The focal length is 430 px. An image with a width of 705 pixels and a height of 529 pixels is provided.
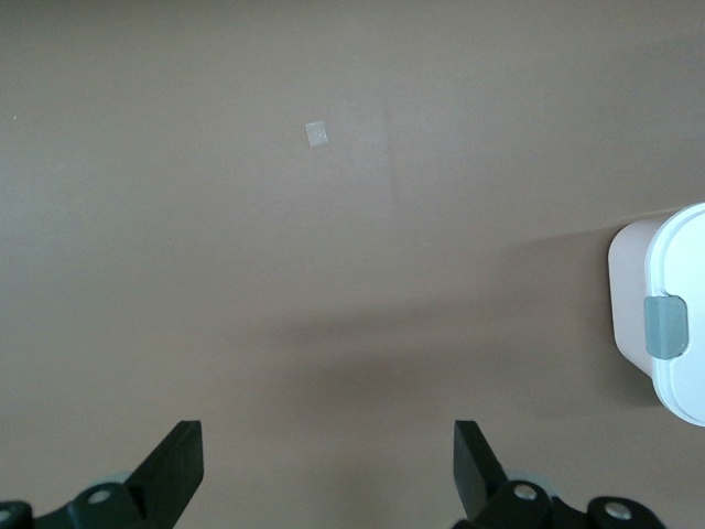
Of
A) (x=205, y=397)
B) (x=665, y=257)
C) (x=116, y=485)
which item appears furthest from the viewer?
(x=205, y=397)

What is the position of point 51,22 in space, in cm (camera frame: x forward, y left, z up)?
(56.5, 40.6, 32.8)

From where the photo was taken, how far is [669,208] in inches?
22.10

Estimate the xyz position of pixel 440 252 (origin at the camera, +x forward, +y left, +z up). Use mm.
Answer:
(586, -115, 22)

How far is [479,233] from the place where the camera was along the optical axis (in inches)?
22.80

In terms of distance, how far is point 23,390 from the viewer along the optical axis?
0.65m

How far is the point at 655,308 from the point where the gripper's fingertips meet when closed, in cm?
41.2

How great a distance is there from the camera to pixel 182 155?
58.2cm

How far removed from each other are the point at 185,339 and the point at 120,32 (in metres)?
0.43

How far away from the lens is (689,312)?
0.43 m

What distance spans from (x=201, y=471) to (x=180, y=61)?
56.5 cm

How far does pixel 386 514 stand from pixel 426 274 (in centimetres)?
37.8

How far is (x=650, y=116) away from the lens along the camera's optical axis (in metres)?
0.55

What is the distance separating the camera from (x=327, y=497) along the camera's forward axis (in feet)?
2.15

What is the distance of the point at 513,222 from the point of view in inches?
22.63

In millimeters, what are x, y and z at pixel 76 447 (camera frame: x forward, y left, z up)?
(657, 434, -278)

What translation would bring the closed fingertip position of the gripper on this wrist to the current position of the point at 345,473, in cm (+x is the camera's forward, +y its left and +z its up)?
(48.2, 0.6, -24.8)

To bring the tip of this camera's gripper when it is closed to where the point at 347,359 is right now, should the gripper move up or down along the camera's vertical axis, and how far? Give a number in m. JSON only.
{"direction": "down", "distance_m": 0.068}

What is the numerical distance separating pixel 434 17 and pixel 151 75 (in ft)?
1.25

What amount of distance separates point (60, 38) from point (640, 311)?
31.74 inches

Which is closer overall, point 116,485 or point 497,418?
point 116,485

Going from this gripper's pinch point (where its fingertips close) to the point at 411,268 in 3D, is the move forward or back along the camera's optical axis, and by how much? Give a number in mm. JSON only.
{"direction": "forward", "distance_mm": 427}

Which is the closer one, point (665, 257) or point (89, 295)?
point (665, 257)

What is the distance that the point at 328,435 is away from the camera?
638mm

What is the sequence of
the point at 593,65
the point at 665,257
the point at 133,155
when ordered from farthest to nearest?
the point at 133,155 > the point at 593,65 > the point at 665,257

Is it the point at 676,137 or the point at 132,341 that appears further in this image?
the point at 132,341

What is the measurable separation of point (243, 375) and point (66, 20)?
0.54 metres
